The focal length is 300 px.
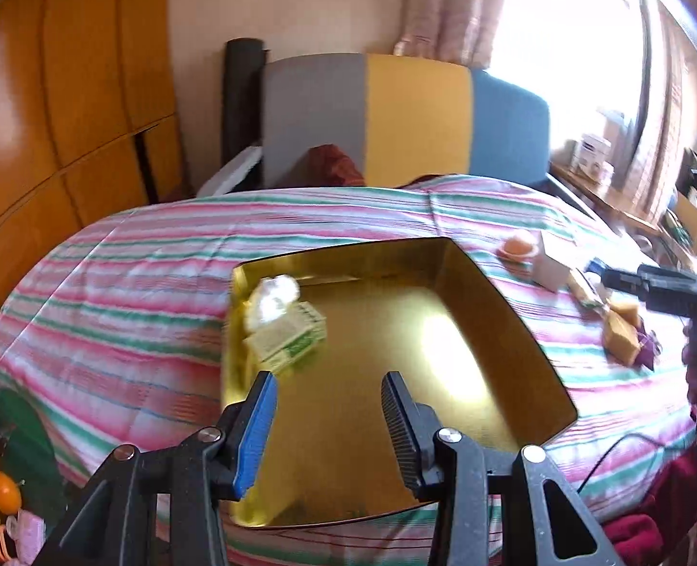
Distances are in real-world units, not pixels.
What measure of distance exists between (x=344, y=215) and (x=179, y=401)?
394 millimetres

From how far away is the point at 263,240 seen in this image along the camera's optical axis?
453mm

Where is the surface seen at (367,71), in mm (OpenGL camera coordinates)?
(78, 745, -844)

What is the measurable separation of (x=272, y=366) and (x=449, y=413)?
0.557 ft

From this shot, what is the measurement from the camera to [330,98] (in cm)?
89.2

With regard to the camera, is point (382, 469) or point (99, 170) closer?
point (382, 469)

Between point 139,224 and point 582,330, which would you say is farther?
point 139,224

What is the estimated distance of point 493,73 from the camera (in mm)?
859

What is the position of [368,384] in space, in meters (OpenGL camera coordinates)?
(0.020, -0.096, -0.266)

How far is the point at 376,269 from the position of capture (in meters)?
0.377

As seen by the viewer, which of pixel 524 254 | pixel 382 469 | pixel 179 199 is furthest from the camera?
pixel 179 199

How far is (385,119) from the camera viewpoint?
91.5cm

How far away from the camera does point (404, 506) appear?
0.177 meters

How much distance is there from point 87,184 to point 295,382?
95.5 cm

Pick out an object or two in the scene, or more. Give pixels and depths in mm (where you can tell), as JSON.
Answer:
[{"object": "orange ball", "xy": [4, 491]}, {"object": "gold tray", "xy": [500, 303], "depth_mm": 283}, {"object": "green-and-white carton", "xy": [292, 344], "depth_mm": 264}]

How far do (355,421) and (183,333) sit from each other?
21.9 centimetres

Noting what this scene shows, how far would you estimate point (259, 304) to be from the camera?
286mm

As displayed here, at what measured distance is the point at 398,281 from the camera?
15.00 inches
